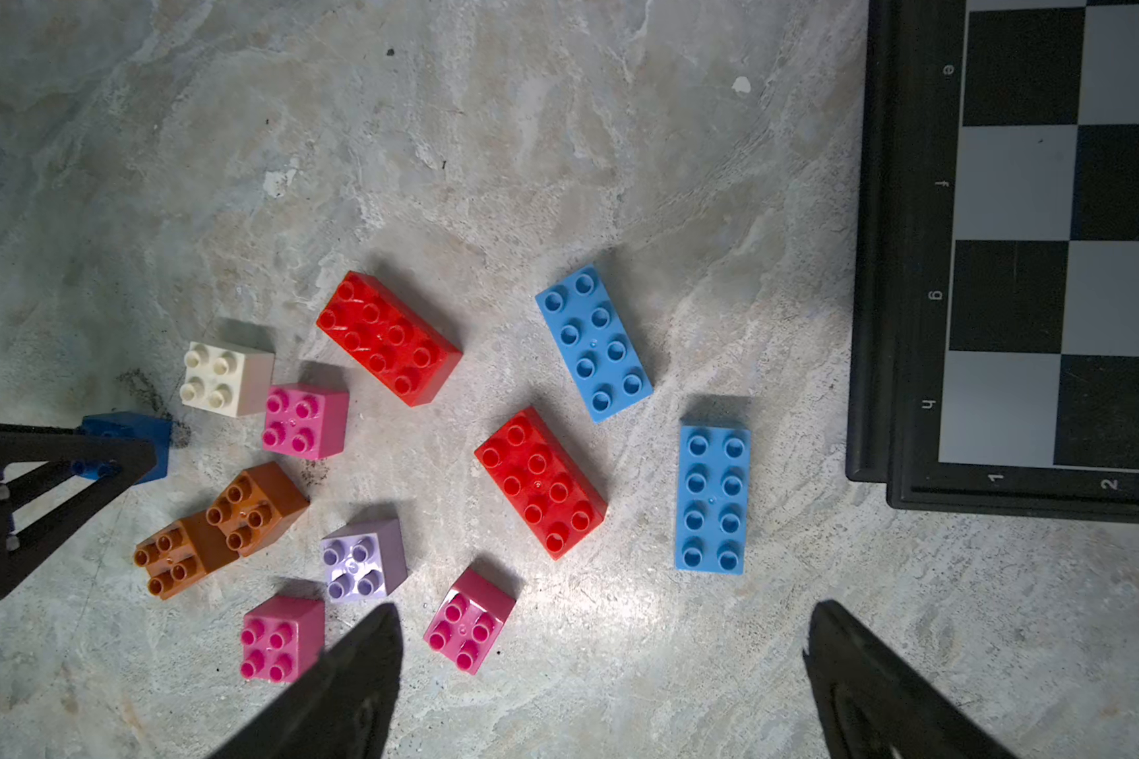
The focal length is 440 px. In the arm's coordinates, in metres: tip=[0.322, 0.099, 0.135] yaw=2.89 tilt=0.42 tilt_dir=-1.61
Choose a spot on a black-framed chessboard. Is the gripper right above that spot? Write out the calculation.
Black-framed chessboard: pixel (1037, 359)
Where the gripper would land: (624, 466)
Error right in the picture ≈ 0.155 m
Error up in the picture ≈ 0.053 m
Picture right, in the arm's axes = (cos(yaw), sin(yaw)) = (cos(2.89), sin(2.89)) = (-0.969, 0.249)
Picture up, in the arm's axes = (-sin(yaw), cos(yaw)) = (-0.249, -0.969)
Move = error right × picture right + error up × picture up = 0.155 × (-0.969, 0.249) + 0.053 × (-0.249, -0.969) = (-0.163, -0.013) m
Target = tip + move = (0.322, 0.099) + (-0.163, -0.013) = (0.159, 0.086) m
Distance to move = √((-0.163)² + (-0.013)²) = 0.164 m
Lined up (within 0.02 m)? 0.164 ≥ 0.02, so no
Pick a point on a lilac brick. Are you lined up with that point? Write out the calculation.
Lilac brick: pixel (364, 556)
Where the gripper would land: (624, 466)
Error right in the picture ≈ -0.128 m
Error up in the picture ≈ -0.043 m
Picture right, in the arm's axes = (cos(yaw), sin(yaw)) = (cos(2.89), sin(2.89)) = (-0.969, 0.249)
Picture up, in the arm's axes = (-sin(yaw), cos(yaw)) = (-0.249, -0.969)
Move = error right × picture right + error up × picture up = -0.128 × (-0.969, 0.249) + (-0.043) × (-0.249, -0.969) = (0.135, 0.010) m
Target = tip + move = (0.322, 0.099) + (0.135, 0.010) = (0.457, 0.109) m
Distance to move = √(0.135² + 0.010²) = 0.135 m
Lined up (within 0.02 m)? 0.135 ≥ 0.02, so no
